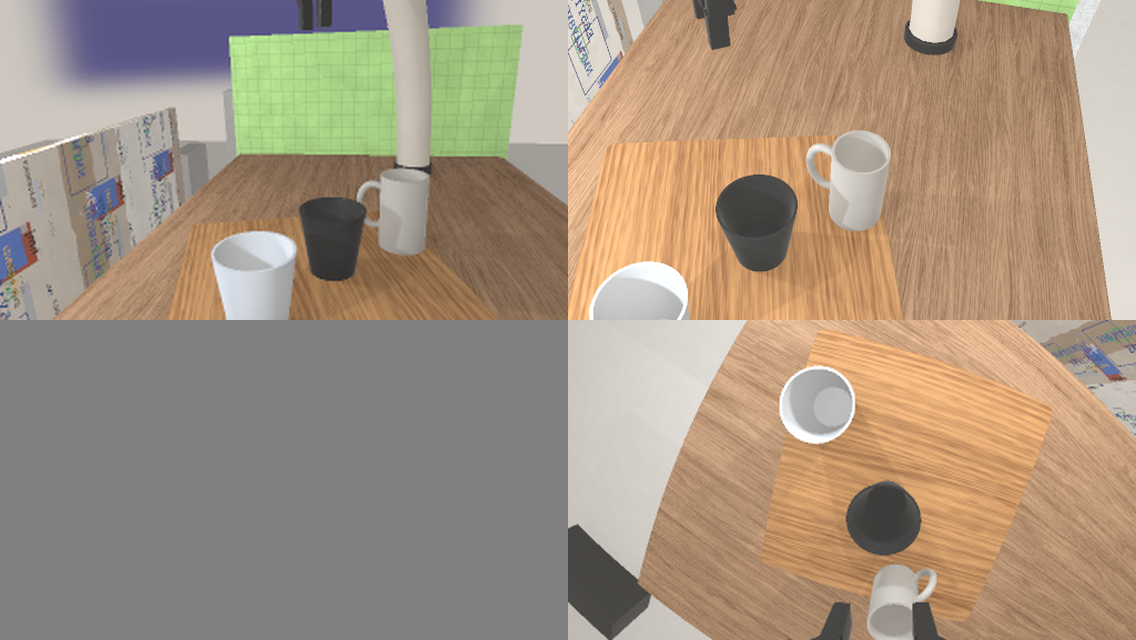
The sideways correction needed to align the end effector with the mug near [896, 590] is 0.7 cm to the right.
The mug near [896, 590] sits 42.7 cm from the camera.
